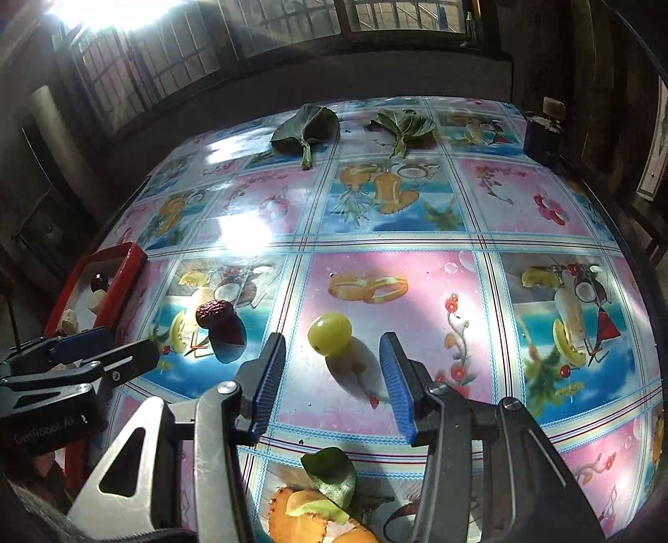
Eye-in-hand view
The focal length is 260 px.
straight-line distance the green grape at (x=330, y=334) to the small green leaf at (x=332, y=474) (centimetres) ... 8
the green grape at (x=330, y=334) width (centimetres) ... 2
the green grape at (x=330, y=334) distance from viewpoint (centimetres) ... 14
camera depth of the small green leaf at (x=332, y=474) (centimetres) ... 10
